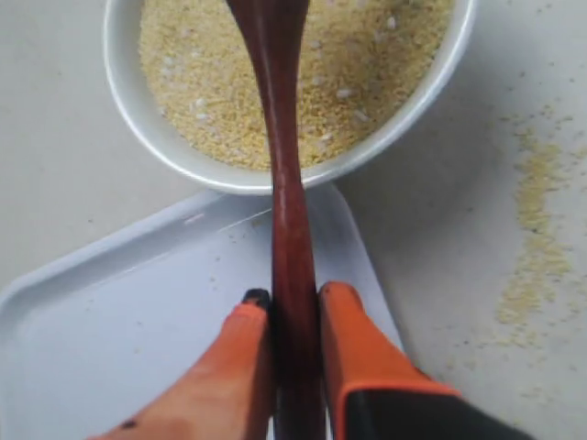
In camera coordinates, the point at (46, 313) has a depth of 23 centimeters.
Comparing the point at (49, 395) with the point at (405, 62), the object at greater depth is the point at (49, 395).
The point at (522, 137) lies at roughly 17 centimeters from the camera.
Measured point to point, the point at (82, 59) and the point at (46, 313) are 13 centimeters apart.
